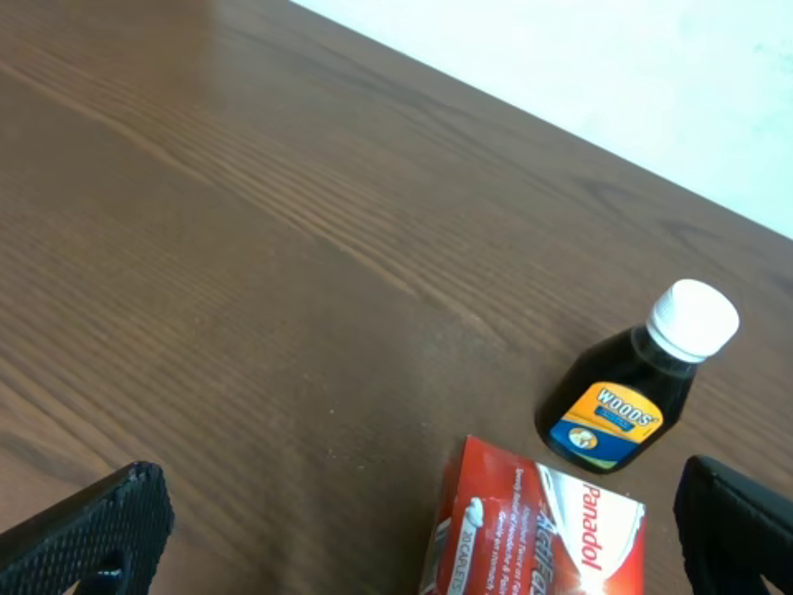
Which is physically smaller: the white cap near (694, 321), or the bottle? the white cap
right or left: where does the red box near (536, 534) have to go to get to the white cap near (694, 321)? right
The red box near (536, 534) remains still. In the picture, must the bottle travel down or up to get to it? down
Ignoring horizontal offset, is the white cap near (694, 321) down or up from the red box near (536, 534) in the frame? up
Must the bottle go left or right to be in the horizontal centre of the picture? left
